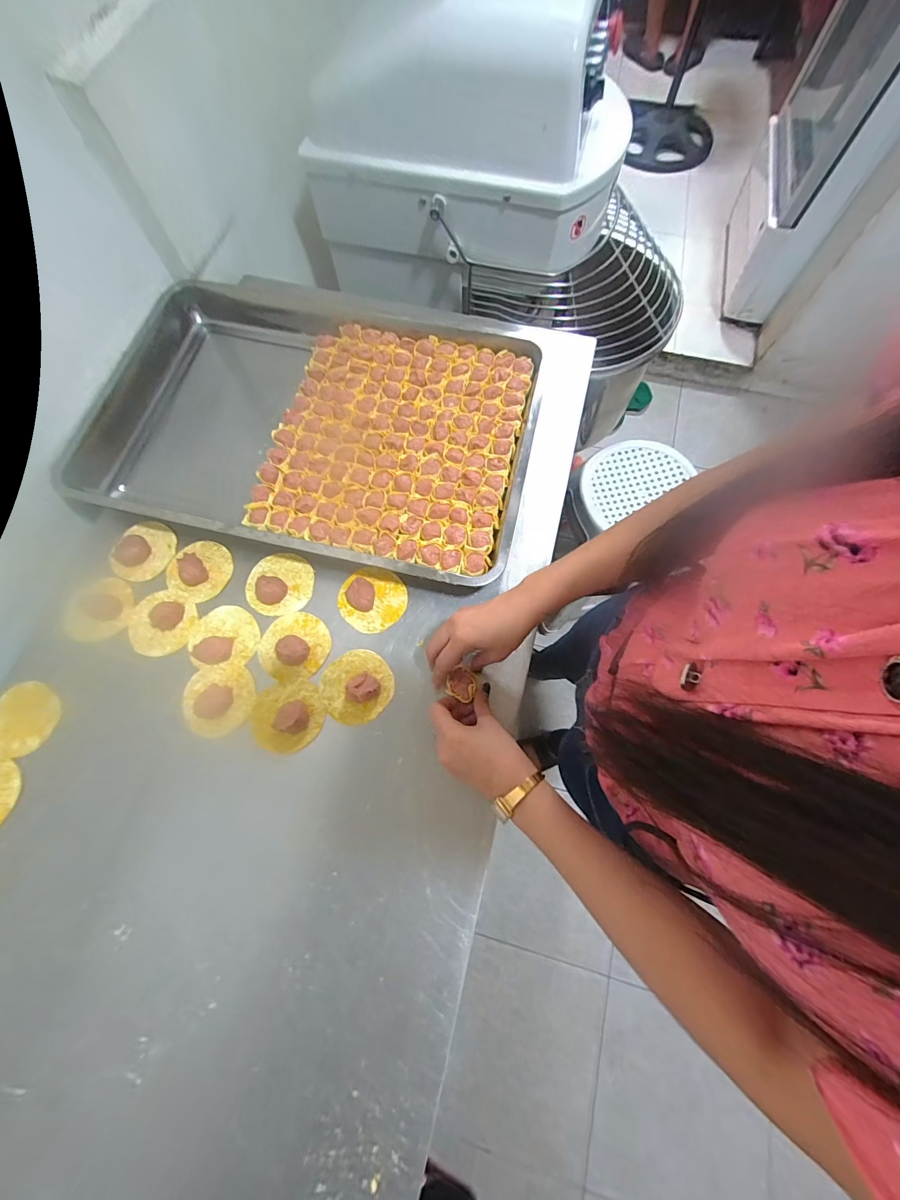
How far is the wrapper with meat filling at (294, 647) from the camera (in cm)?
48.3
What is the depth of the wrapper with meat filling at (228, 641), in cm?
48.8
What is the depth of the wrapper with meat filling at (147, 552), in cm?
53.0
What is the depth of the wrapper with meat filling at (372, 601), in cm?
50.0
